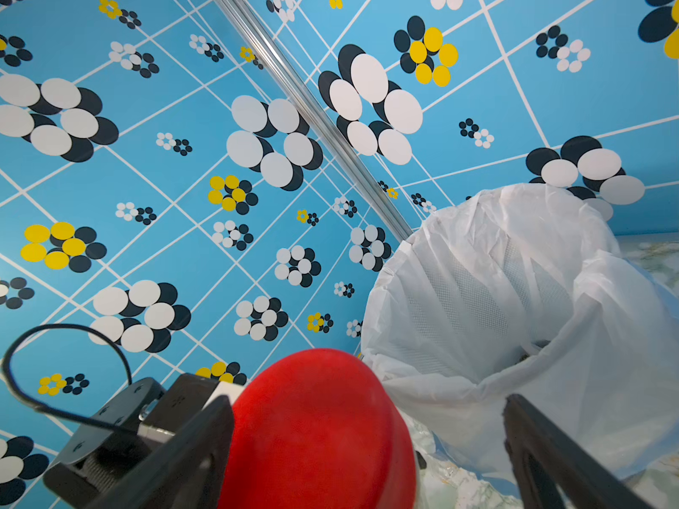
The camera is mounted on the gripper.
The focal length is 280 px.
| end effector lateral offset to the lid @ (321, 432) | 13 millimeters left |
